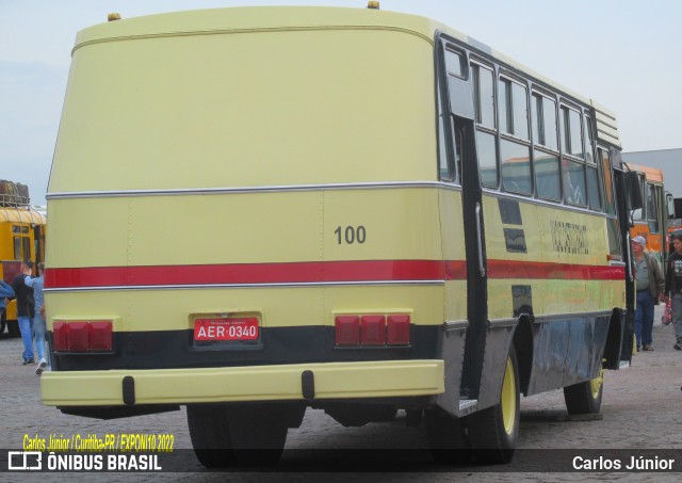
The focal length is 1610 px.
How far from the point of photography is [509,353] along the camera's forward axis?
39.6 feet

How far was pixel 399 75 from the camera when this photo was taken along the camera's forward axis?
10.0m

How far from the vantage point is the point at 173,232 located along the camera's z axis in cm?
999

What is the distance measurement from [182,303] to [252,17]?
1858mm

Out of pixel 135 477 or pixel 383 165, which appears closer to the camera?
pixel 383 165

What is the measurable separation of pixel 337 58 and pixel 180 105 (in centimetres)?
104

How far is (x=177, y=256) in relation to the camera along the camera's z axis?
9969 mm

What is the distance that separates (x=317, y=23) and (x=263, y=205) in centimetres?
120

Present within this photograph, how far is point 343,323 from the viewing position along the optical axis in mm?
9727

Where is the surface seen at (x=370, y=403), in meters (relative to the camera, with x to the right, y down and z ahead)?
(0.18, 0.98, 9.73)

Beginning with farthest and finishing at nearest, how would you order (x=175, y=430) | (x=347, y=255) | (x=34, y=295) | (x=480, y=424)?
(x=34, y=295) > (x=175, y=430) > (x=480, y=424) > (x=347, y=255)

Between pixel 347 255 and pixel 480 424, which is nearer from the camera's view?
pixel 347 255

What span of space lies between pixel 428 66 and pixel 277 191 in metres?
1.27

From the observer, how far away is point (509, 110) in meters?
12.4

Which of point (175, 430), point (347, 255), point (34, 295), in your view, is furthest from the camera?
point (34, 295)

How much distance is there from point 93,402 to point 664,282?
19.2 meters

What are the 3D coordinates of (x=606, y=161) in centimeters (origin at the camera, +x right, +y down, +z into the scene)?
(273, -82, 1655)

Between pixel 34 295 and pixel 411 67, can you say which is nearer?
pixel 411 67

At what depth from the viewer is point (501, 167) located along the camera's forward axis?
11945 millimetres

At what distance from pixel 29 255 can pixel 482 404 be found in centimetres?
3274

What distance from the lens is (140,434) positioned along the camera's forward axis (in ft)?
48.2

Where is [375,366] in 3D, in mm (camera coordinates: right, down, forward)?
(206, 742, 9578)

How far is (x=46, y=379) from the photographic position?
1001 cm
